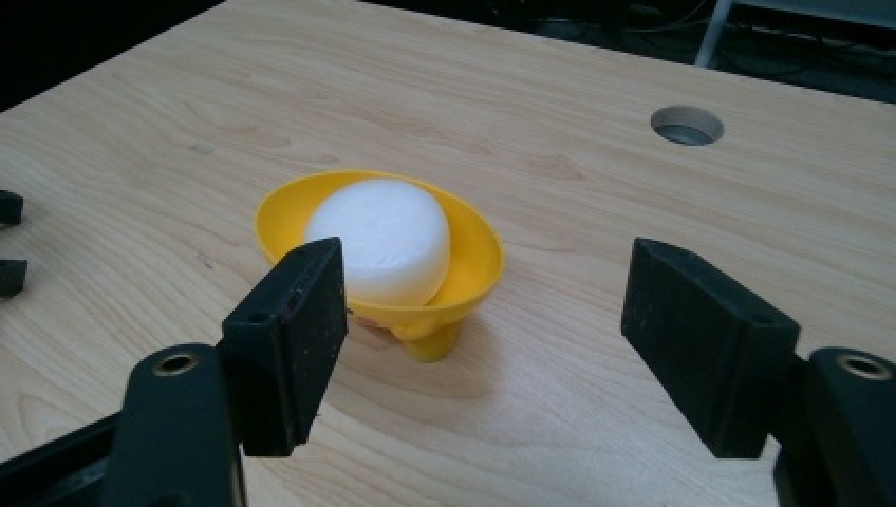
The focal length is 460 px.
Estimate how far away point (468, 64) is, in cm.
41.6
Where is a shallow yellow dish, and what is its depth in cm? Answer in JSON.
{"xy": [423, 326], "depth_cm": 19.2}
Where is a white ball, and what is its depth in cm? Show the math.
Pixel: (383, 216)
Endpoints: (345, 187), (430, 297)
Size in pixels = sqrt((430 - 345)^2 + (297 - 187)^2) = 139 px
Physical size ≈ 6.6 cm
Depth = focal length * physical size / size in pixels = 460 * 6.6 / 139 = 21.8 cm
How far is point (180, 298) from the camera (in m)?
0.267
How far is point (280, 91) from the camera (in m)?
0.412
